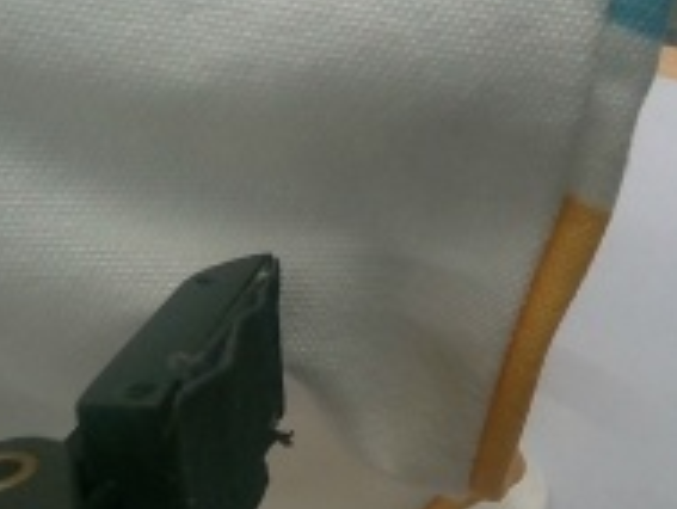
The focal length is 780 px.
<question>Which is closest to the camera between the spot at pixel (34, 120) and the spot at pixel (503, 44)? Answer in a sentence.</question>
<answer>The spot at pixel (503, 44) is closest.</answer>
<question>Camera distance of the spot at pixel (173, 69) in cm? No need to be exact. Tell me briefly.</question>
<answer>Maybe 12 centimeters.</answer>
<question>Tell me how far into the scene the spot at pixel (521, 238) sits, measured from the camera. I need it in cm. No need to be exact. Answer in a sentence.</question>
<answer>It's about 12 centimeters away.</answer>
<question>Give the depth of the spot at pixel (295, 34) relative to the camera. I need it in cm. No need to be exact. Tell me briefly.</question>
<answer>Roughly 11 centimeters.</answer>
